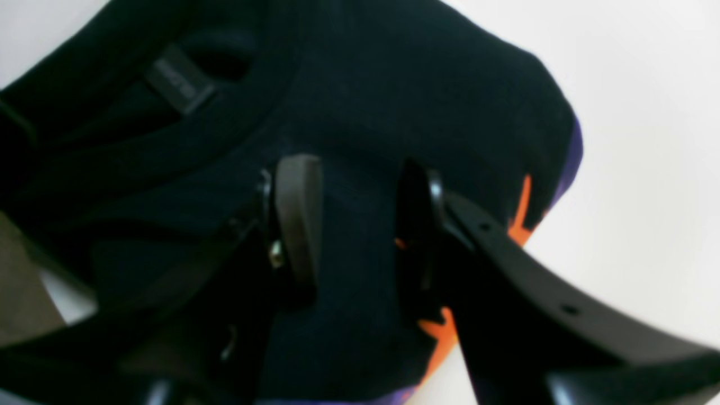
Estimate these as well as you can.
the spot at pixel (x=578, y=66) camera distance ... 0.205 m.
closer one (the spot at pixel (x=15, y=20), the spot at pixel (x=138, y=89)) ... The spot at pixel (x=138, y=89).
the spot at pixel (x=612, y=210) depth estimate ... 0.189 m.
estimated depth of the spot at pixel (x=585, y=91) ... 0.202 m.
